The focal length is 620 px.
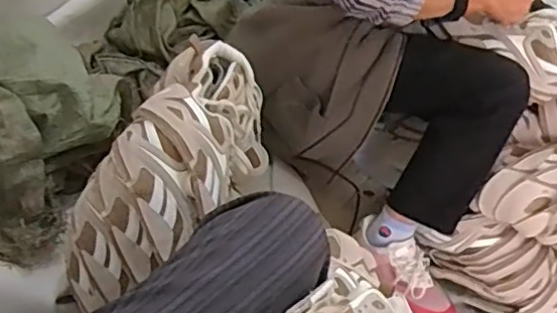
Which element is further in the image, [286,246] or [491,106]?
[491,106]

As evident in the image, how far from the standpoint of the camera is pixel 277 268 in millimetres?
568

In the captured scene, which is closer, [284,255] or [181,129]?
[284,255]

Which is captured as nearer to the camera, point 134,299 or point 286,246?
point 134,299

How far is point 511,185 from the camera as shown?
980mm

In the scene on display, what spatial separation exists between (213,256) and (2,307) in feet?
1.168

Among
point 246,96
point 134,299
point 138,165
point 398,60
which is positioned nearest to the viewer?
point 134,299

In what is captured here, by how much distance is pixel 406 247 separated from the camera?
3.482 ft

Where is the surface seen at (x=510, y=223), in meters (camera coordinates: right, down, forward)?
(0.379, 0.111, 1.010)

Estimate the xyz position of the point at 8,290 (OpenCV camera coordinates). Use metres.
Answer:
(-0.336, 0.167, 0.764)

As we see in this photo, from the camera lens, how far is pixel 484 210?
1.008 metres

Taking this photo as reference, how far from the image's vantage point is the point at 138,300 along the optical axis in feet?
1.710

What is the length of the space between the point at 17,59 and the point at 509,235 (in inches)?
31.99

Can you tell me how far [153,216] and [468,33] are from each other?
612mm

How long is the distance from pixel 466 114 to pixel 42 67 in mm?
633

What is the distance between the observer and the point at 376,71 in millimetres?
982

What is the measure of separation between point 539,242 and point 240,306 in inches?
25.98

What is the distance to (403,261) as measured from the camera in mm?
1062

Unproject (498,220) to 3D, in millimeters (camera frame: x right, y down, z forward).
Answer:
(362, 106, 1017)

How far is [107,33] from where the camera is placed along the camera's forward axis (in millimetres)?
1160

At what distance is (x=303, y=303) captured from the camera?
56.7 cm

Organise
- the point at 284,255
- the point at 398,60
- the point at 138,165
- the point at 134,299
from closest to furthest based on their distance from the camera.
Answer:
the point at 134,299
the point at 284,255
the point at 138,165
the point at 398,60

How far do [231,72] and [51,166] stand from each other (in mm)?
293
